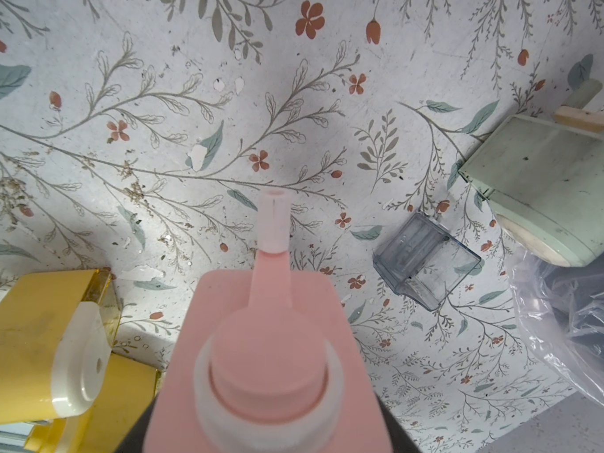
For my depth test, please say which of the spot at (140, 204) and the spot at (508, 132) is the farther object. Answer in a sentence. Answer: That's the spot at (508, 132).
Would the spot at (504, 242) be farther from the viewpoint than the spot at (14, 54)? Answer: yes
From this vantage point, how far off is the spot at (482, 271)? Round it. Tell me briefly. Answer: Estimated at 31 centimeters.
